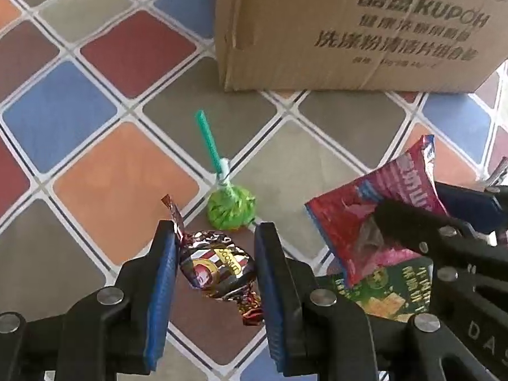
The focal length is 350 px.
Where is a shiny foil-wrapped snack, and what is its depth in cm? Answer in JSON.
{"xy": [218, 268], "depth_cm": 10.9}
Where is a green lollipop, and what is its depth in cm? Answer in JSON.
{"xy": [230, 204], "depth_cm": 17.1}
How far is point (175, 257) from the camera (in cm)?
11.0
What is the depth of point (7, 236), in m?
0.18
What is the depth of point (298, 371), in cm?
6.4
